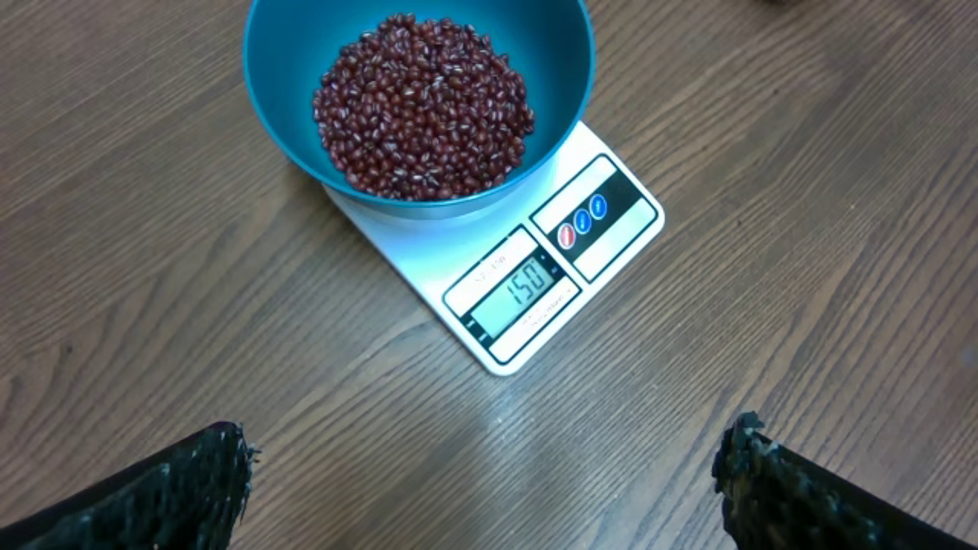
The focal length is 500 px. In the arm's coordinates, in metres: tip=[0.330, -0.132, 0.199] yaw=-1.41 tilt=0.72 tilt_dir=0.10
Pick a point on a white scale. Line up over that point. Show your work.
White scale: pixel (508, 266)
Going straight down, the gripper lands at: (469, 425)
Error right in the picture ≈ 0.020 m
Error up in the picture ≈ 0.091 m
Picture right, in the arm's axes = (cos(yaw), sin(yaw)) = (cos(-1.41), sin(-1.41)) = (0.160, -0.987)
Picture up, in the arm's axes = (-sin(yaw), cos(yaw)) = (0.987, 0.160)
Move = error right · picture right + error up · picture up = 0.020 · (0.160, -0.987) + 0.091 · (0.987, 0.160) = (0.093, -0.005) m
Goal = tip + move = (0.330, -0.132) + (0.093, -0.005) = (0.423, -0.137) m
Length of the move = √(0.093² + (-0.005)²) = 0.093 m
Lined up to begin with (within 0.02 m)? 0.093 ≥ 0.02, so no
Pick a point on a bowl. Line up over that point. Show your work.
Bowl: pixel (300, 29)
Going straight down, the gripper lands at: (469, 425)
Error right in the picture ≈ -0.096 m
Error up in the picture ≈ 0.205 m
Picture right, in the arm's axes = (cos(yaw), sin(yaw)) = (cos(-1.41), sin(-1.41)) = (0.160, -0.987)
Picture up, in the arm's axes = (-sin(yaw), cos(yaw)) = (0.987, 0.160)
Move = error right · picture right + error up · picture up = -0.096 · (0.160, -0.987) + 0.205 · (0.987, 0.160) = (0.187, 0.128) m
Goal = tip + move = (0.330, -0.132) + (0.187, 0.128) = (0.517, -0.004) m
Length of the move = √(0.187² + 0.128²) = 0.227 m
Lined up to begin with (within 0.02 m)? 0.227 ≥ 0.02, so no
